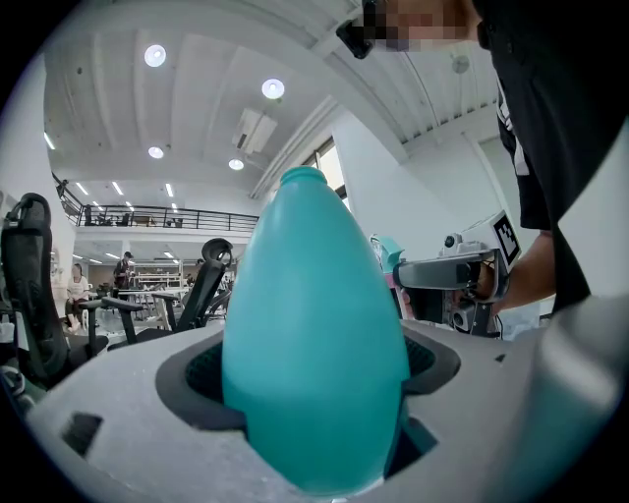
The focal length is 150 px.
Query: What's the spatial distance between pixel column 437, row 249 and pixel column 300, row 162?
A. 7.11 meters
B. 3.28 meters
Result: B. 3.28 meters
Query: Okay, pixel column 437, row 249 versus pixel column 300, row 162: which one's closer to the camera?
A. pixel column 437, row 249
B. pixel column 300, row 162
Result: A. pixel column 437, row 249
